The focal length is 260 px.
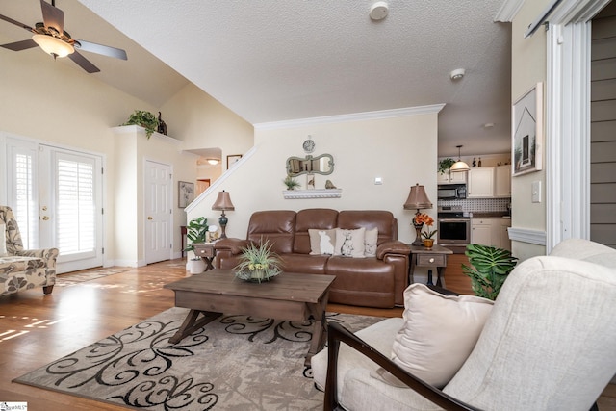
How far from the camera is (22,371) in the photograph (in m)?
1.67

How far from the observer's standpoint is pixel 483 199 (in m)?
6.58

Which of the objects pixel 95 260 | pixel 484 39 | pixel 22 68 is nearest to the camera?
pixel 484 39

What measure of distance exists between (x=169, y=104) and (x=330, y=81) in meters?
4.54

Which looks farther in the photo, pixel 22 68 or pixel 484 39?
pixel 22 68

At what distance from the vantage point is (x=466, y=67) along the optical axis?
2.69 m

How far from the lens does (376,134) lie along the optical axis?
3914mm

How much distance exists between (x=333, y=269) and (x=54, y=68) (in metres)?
5.20

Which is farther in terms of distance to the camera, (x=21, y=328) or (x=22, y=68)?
(x=22, y=68)

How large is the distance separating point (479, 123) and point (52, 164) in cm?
694

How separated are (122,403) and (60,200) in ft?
13.5

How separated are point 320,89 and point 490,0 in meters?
1.74

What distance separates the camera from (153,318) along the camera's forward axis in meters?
2.49

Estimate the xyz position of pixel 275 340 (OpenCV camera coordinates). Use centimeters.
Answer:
(-26, 108, 208)

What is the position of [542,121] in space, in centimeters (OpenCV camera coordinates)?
(139, -50, 154)

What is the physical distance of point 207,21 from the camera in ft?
6.63

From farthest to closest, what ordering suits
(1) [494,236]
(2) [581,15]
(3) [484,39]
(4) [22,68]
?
(1) [494,236]
(4) [22,68]
(3) [484,39]
(2) [581,15]

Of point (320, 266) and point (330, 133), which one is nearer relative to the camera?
point (320, 266)

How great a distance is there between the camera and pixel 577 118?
55.0 inches

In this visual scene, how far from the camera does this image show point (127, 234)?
481 centimetres

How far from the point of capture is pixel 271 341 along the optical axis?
6.76 feet

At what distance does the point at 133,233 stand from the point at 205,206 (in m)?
1.52

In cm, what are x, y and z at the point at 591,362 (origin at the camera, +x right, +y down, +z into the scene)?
(62, 34, 57)
